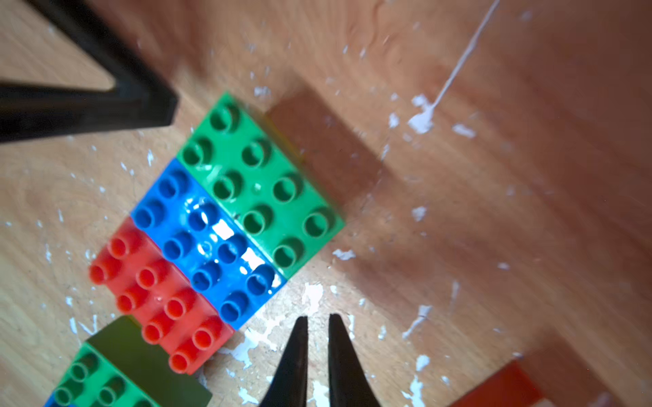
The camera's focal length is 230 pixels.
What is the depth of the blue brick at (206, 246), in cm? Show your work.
Physical size ~ 6.4 cm
Opposite edges: (151, 187), (261, 306)
Apparent size = sqrt((261 - 151)**2 + (306 - 187)**2) = 162 px
Distance = focal length * physical size / apparent size = 230 * 6.4 / 162 = 9.1 cm
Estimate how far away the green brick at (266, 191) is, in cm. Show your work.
Physical size ~ 6.3 cm
Opposite edges: (203, 121), (319, 249)
Apparent size = sqrt((319 - 203)**2 + (249 - 121)**2) = 173 px
Distance = focal length * physical size / apparent size = 230 * 6.3 / 173 = 8.4 cm
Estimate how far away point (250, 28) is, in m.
0.119
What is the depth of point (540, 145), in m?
0.111
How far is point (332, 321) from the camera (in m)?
0.091
